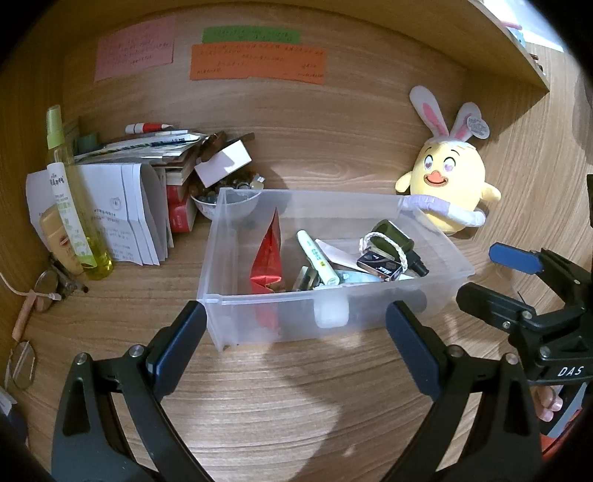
The z-distance from the camera to pixel (x=339, y=222) is thirty-one centimetres.
Of the red packet at (x=265, y=260) and pixel (x=321, y=52), the camera is closer to the red packet at (x=265, y=260).
From the viewpoint of this photo, pixel (x=328, y=416) is fourteen centimetres away.
